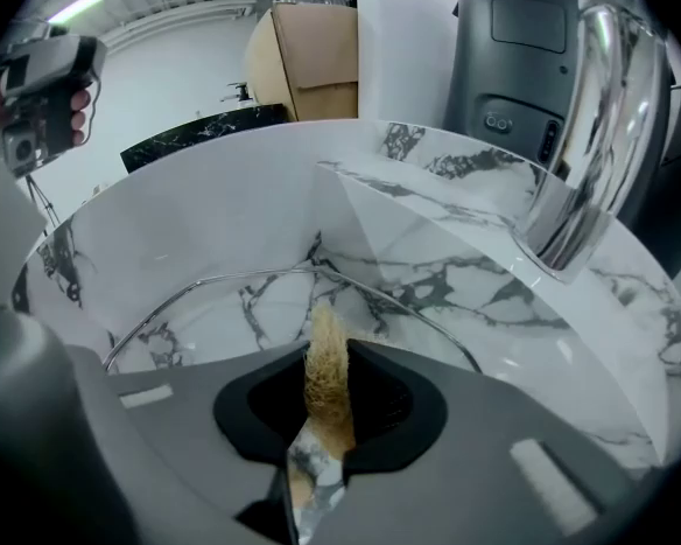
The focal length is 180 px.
1. What's the depth to pixel column 233, row 198 (centimeters)? Return JSON.
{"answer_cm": 13.8}
2. What's the depth to pixel column 439, row 277 (centimeters)? Return JSON.
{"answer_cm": 10.1}
3. What's the depth to pixel column 421, row 221 (centimeters)? Return JSON.
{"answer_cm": 9.3}
4. What's the depth to pixel column 225, row 132 (centimeters)? Return JSON.
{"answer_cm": 35.9}
5. What's the depth to pixel column 307, row 144 (centimeters)? Return JSON.
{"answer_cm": 14.2}
6. What's the depth to pixel column 364, row 113 (centimeters)? Return JSON.
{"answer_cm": 41.5}
7. Depth to pixel column 194, row 340, please. Report lengths in centimeters. Return JSON.
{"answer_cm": 15.9}
8. Work out how far pixel column 233, row 198 is from pixel column 421, row 221. Report lengths in centimeters. Return JSON.
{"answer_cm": 15.7}
